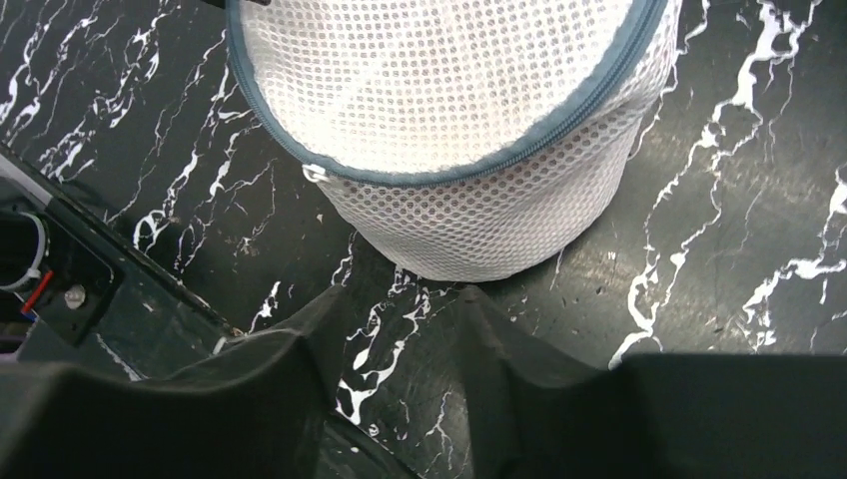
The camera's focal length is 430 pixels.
If the blue-grey zipper at (627, 59) is the target, which direction of camera turn would worsen the aim, left or right? Left
Suppose a check flags an error unless the blue-grey zipper at (627, 59) sits left of the gripper from the camera's view. Would the check pass? No
